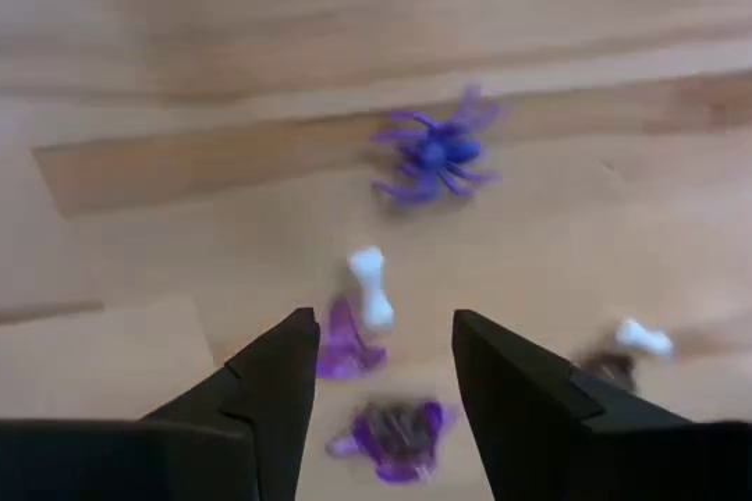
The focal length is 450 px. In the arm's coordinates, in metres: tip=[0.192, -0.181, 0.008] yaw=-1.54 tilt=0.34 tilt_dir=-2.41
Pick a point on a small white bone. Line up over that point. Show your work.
Small white bone: at (369, 284)
Going straight down, the gripper lands at: (371, 286)
Offset right in the image ≈ -0.001 m
Offset up in the image ≈ 0.001 m
Image right, in the arm's axes = (cos(yaw), sin(yaw)) = (cos(-1.54), sin(-1.54)) = (0.031, -1.000)
Image up, in the arm's axes = (-sin(yaw), cos(yaw)) = (1.000, 0.031)
Move = offset right * image right + offset up * image up = -0.001 * (0.031, -1.000) + 0.001 * (1.000, 0.031) = (0.001, 0.001) m
Target = tip + move = (0.192, -0.181) + (0.001, 0.001) = (0.193, -0.180) m
Distance to move = sqrt(0.001^2 + 0.001^2) = 0.001 m
Lined up before the move (within 0.02 m)? 0.001 < 0.02, so yes
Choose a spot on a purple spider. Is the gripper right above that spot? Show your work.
Purple spider: at (435, 148)
Going straight down, the gripper lands at: (371, 286)
Offset right in the image ≈ 0.014 m
Offset up in the image ≈ 0.039 m
Image right, in the arm's axes = (cos(yaw), sin(yaw)) = (cos(-1.54), sin(-1.54)) = (0.031, -1.000)
Image up, in the arm's axes = (-sin(yaw), cos(yaw)) = (1.000, 0.031)
Move = offset right * image right + offset up * image up = 0.014 * (0.031, -1.000) + 0.039 * (1.000, 0.031) = (0.039, -0.013) m
Target = tip + move = (0.192, -0.181) + (0.039, -0.013) = (0.231, -0.194) m
Distance to move = sqrt(0.039^2 + (-0.013)^2) = 0.041 m
Lined up (within 0.02 m)? 0.041 >= 0.02, so no
